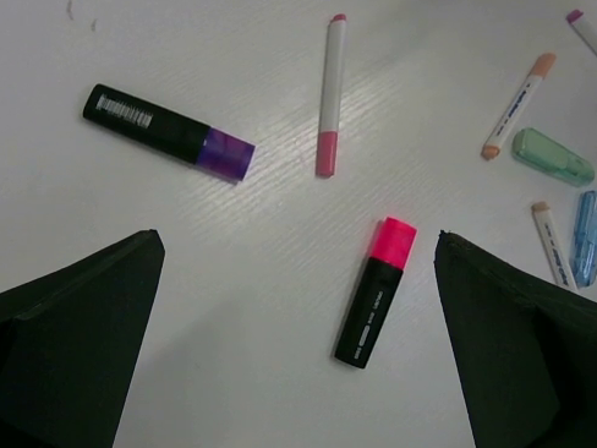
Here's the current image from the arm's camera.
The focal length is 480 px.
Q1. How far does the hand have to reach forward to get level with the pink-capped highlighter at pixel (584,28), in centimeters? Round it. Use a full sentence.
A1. Moving straight along its axis, the tool tip reaches the level of the pink-capped highlighter at pixel (584,28) after 32 cm.

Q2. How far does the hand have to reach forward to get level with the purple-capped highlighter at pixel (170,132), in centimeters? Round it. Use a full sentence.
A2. Moving straight along its axis, the tool tip reaches the level of the purple-capped highlighter at pixel (170,132) after 13 cm.

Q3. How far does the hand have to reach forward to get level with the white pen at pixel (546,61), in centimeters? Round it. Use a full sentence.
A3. Moving straight along its axis, the tool tip reaches the level of the white pen at pixel (546,61) after 27 cm.

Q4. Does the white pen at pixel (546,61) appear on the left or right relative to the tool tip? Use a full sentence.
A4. The side of the gripper that the white pen at pixel (546,61) is on is the right.

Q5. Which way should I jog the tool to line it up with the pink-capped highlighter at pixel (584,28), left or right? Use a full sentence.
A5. Aligning the TCP with the pink-capped highlighter at pixel (584,28) requires a shift to the right.

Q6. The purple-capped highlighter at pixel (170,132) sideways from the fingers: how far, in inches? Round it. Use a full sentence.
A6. With respect to the gripper tips, the lateral displacement of the purple-capped highlighter at pixel (170,132) is 3 in left.

